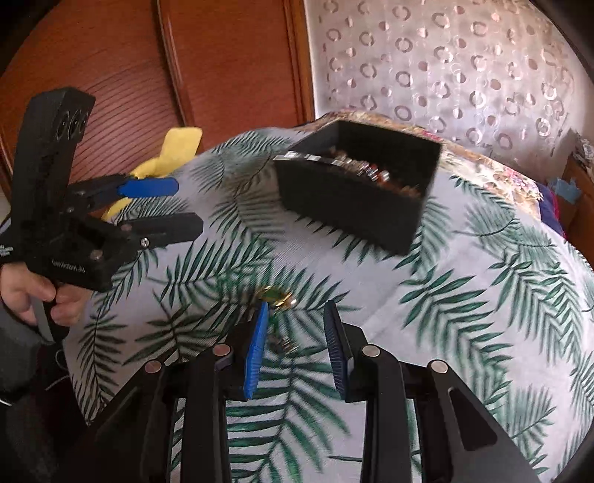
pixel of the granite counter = Can't see any granite counter
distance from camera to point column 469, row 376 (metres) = 0.098
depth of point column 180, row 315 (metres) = 0.155
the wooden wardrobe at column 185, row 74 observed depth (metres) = 0.592
